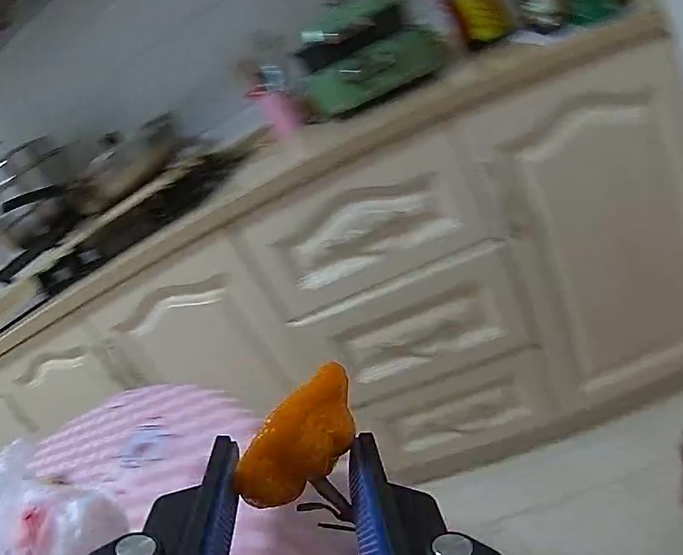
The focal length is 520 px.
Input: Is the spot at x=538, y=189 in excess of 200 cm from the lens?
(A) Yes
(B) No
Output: B
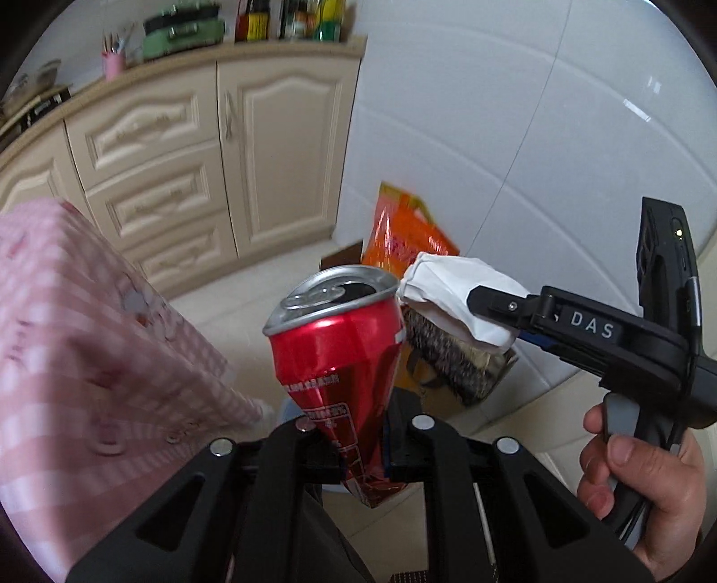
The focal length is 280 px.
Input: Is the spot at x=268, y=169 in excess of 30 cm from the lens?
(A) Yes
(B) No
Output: A
